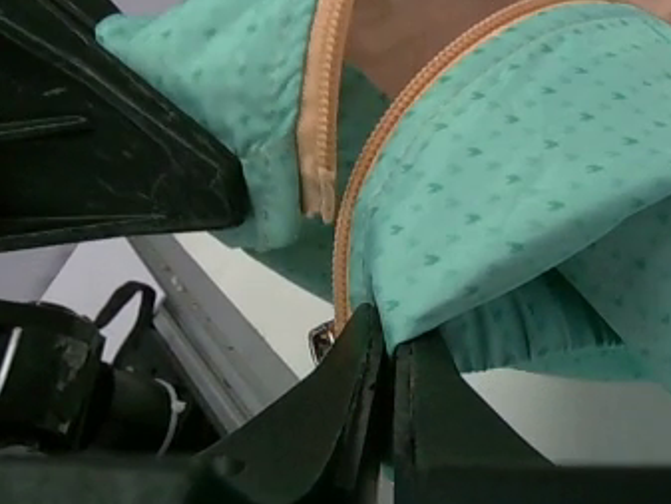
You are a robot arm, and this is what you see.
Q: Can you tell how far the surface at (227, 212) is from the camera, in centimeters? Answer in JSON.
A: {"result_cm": 15.8}
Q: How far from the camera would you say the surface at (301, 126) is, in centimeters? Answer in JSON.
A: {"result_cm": 15.1}
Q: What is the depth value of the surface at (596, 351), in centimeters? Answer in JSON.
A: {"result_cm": 16.1}
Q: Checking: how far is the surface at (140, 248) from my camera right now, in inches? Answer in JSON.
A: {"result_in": 27.6}
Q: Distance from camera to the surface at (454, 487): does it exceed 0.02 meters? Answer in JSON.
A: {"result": true}
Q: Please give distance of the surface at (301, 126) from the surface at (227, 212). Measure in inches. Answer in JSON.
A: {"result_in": 0.9}
